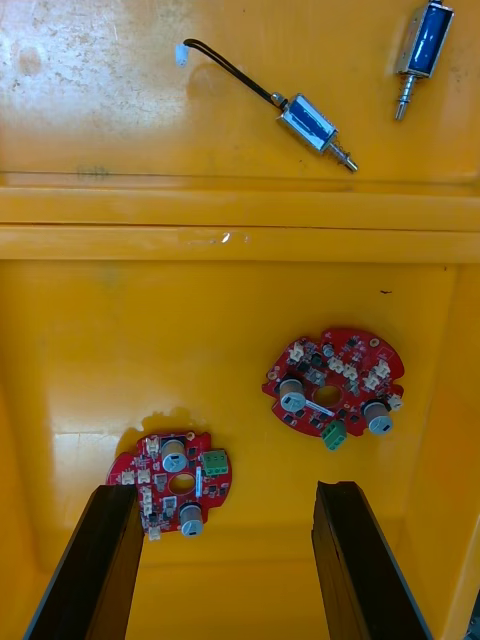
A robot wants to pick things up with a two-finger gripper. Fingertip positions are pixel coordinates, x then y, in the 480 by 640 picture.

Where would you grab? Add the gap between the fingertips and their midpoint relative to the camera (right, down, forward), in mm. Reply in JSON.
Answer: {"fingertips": [[293, 163], [336, 104]], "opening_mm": 37, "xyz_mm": [47, -98, 218]}

